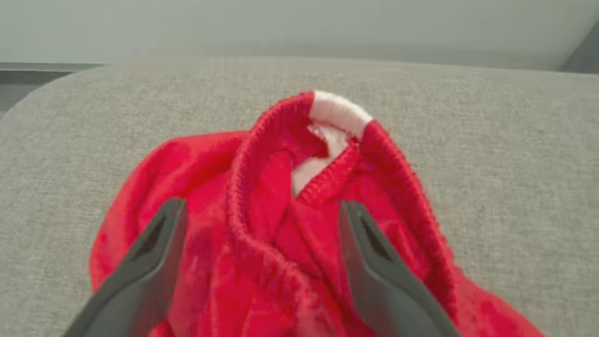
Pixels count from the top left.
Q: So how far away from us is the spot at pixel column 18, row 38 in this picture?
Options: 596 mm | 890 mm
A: 596 mm
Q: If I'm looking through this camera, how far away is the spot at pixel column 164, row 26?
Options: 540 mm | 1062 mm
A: 540 mm
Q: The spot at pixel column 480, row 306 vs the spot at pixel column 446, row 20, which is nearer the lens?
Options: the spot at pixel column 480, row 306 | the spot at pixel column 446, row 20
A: the spot at pixel column 480, row 306
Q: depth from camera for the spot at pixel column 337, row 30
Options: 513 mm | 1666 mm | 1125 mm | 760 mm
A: 513 mm
